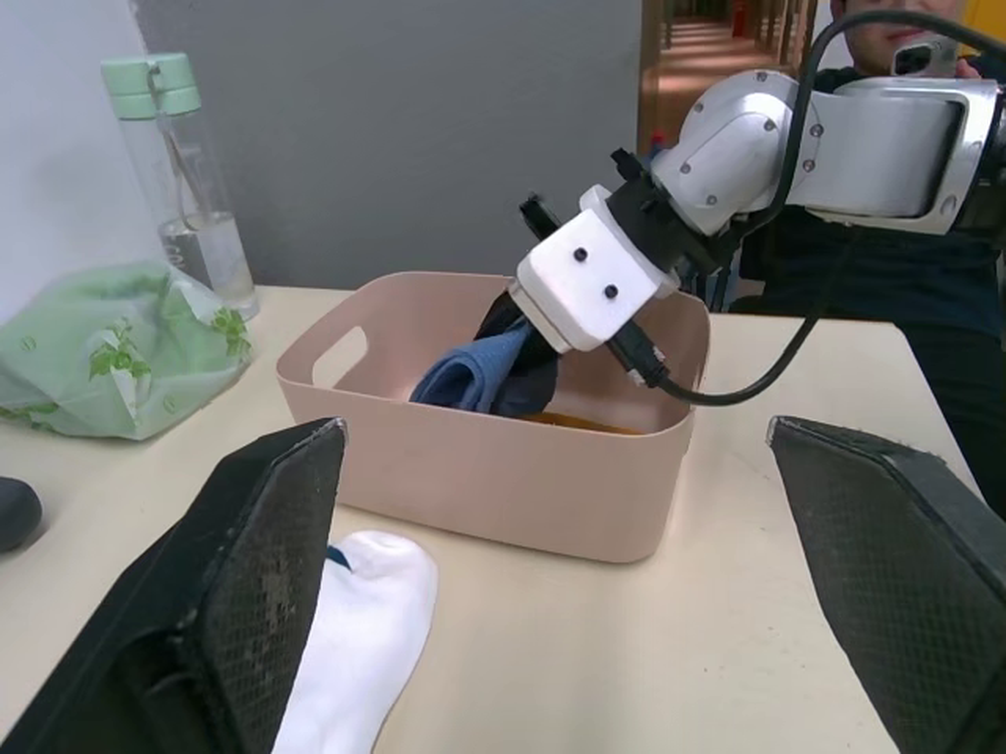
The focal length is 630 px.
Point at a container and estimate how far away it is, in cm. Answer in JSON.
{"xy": [151, 90], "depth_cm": 51.3}
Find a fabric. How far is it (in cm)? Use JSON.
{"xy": [368, 635], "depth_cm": 30.1}
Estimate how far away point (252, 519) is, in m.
0.066
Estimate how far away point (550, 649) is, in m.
0.293
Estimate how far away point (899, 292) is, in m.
0.890
